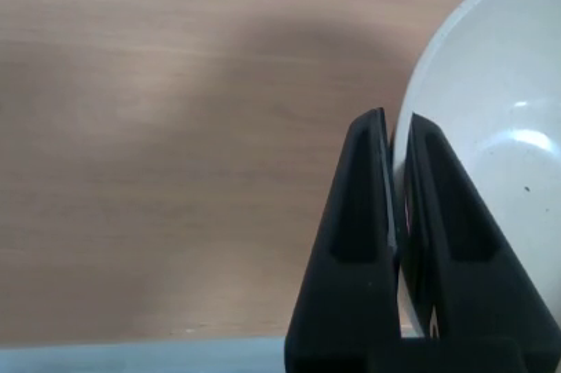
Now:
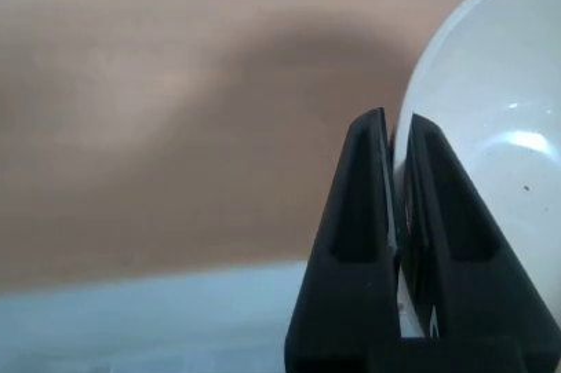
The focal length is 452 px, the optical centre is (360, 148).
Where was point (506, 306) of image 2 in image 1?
on the gripper
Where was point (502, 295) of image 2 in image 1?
on the gripper
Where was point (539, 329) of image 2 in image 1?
on the gripper
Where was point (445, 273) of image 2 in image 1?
on the gripper
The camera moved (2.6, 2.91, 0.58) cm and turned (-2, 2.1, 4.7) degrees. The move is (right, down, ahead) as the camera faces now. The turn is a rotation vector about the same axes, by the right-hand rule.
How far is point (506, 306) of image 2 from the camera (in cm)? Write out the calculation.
Match in image 1: it moves with the camera, so can't triangulate
Depth ≈ 6.9 cm
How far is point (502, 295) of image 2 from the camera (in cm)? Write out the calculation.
Match in image 1: it moves with the camera, so can't triangulate
Depth ≈ 7.1 cm
